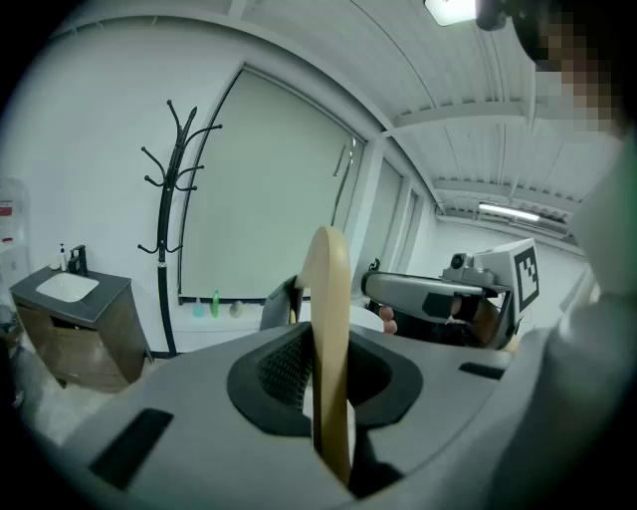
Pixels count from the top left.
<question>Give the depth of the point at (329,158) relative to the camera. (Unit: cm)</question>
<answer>148.5 centimeters</answer>
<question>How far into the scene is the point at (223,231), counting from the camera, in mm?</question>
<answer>1105 millimeters</answer>
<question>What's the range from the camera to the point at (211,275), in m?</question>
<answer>1.122 meters</answer>
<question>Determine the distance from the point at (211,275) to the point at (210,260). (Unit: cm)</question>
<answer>13.4 centimeters</answer>
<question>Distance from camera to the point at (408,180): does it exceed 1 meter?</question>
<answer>yes</answer>
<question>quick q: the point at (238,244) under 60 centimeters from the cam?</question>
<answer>no</answer>
